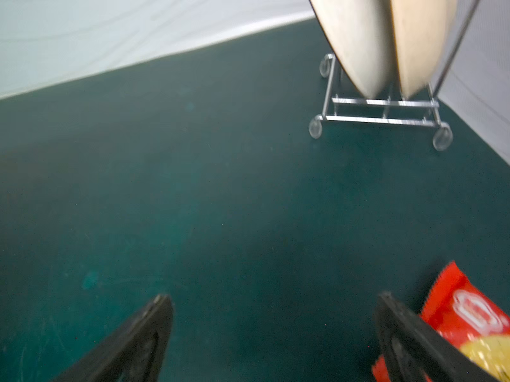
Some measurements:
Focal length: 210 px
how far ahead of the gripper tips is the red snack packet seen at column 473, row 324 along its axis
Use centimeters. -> I'd say 1.8 cm.
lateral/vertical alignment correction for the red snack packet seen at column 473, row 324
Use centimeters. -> Just 12.1 cm right and 3.6 cm down.
